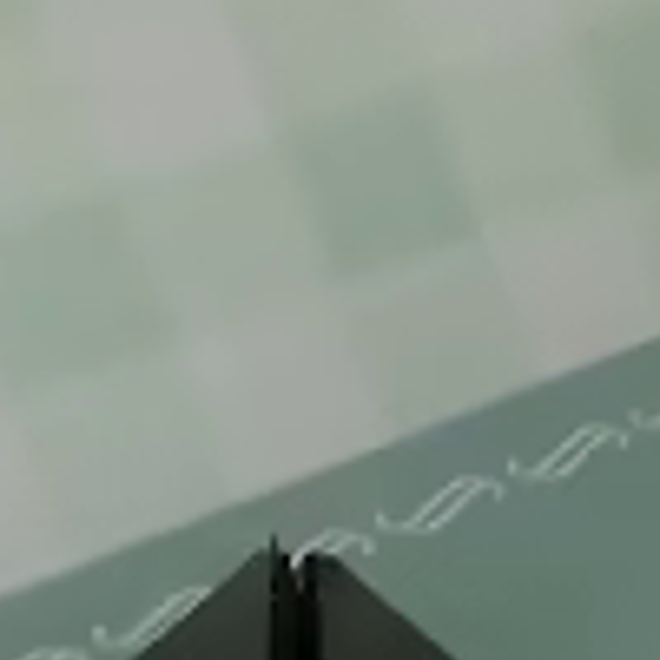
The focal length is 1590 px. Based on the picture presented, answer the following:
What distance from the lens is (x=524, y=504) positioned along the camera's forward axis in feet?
1.257

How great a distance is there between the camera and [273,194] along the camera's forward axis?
36.9cm

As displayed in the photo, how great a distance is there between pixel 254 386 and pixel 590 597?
0.099 meters

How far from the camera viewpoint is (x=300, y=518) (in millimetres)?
365

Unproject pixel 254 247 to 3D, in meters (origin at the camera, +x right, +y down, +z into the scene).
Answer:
(-0.017, -0.019, 0.366)

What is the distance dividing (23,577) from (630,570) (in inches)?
5.84

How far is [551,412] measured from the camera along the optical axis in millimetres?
387

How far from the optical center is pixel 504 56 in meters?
0.387

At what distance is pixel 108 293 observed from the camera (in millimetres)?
355

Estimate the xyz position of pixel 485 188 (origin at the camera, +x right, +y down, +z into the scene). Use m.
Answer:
(0.037, -0.034, 0.385)

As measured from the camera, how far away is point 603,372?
392 mm

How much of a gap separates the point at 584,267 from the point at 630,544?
0.228 ft

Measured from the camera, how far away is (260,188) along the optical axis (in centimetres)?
36.8

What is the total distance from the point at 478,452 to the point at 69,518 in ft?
0.325

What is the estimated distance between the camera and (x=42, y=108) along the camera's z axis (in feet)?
1.156

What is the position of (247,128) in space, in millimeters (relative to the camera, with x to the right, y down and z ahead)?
(-19, -46, 367)

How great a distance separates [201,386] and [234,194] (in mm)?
45

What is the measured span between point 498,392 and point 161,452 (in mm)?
84
